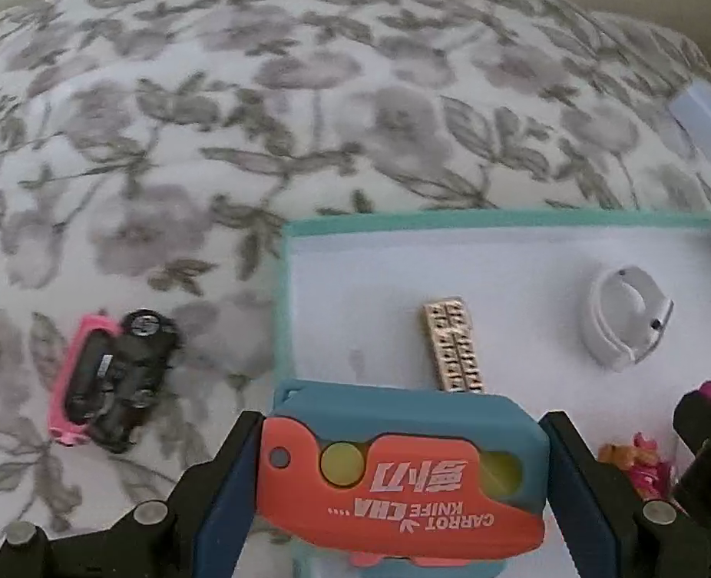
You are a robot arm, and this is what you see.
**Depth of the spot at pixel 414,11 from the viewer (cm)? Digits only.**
33.8

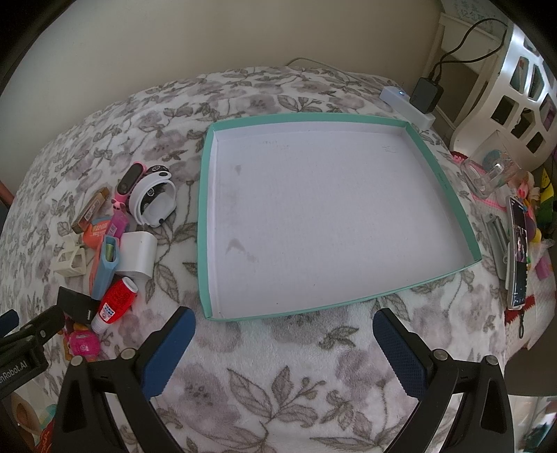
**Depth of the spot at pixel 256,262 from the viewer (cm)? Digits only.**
19.3

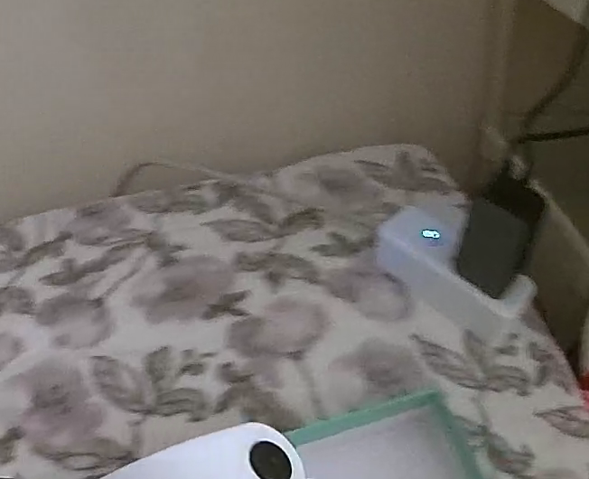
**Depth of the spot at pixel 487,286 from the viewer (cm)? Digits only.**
35.1

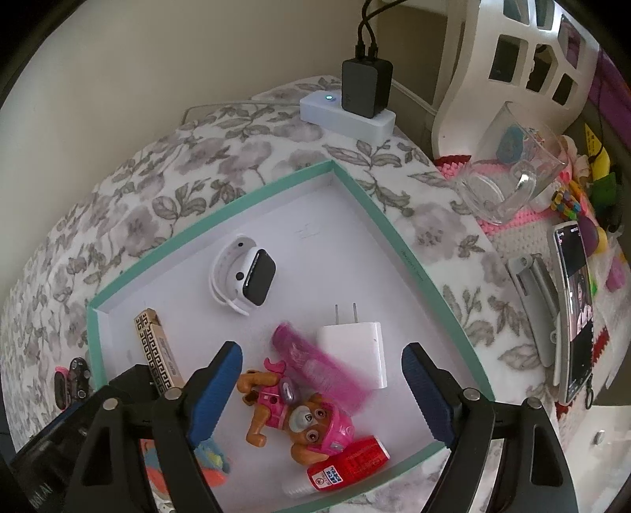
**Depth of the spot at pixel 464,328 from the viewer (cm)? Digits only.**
16.3

